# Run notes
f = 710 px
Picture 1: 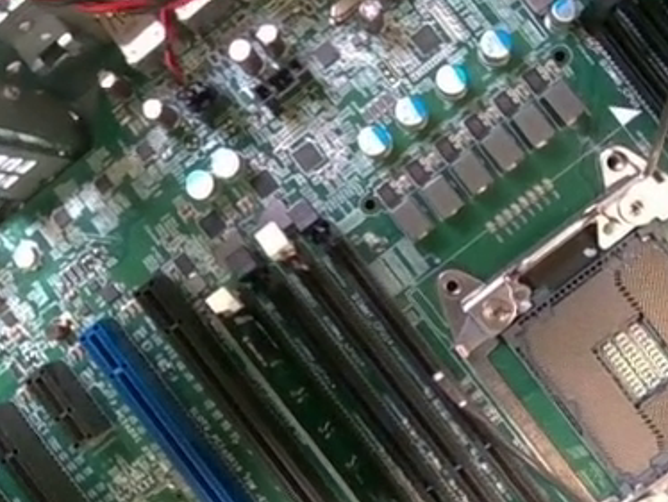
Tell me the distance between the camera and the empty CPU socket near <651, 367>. About 190 mm.
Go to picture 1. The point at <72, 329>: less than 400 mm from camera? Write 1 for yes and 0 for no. 1
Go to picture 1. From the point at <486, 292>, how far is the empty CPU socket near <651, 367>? Just about 51 mm.
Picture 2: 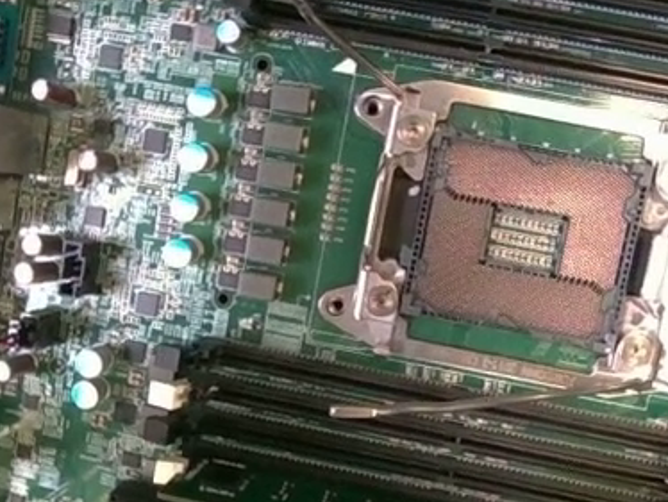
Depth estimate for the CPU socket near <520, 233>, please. Estimated at 190 mm.
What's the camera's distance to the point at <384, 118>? Depth: 193 mm.
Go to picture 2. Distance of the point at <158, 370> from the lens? Estimated at 202 mm.
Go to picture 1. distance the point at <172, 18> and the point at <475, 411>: Straight line: 136 mm.
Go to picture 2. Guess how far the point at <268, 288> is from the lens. Close to 196 mm.
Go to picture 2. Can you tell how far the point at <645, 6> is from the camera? I'd estimate 179 mm.
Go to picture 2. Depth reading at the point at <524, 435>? 193 mm from the camera.
